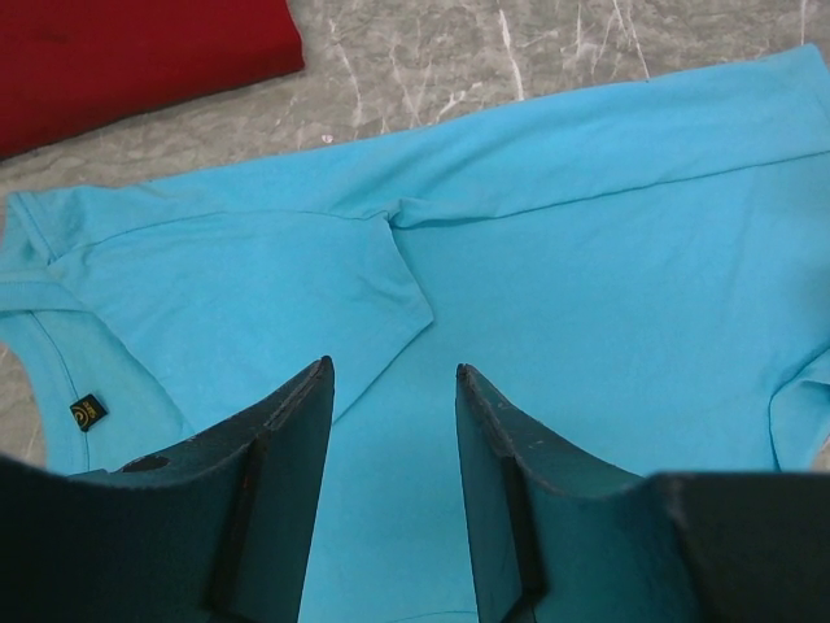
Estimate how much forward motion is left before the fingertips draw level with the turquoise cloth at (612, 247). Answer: The turquoise cloth: 19.2 cm.
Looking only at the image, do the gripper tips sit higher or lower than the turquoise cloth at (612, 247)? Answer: The gripper tips are lower in the image.
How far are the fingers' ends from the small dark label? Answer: Estimated at 24.2 cm.
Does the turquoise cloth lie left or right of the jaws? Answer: Right, judging by the image.
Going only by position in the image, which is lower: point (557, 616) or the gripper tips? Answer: In the image, point (557, 616) appears lower than the gripper tips.
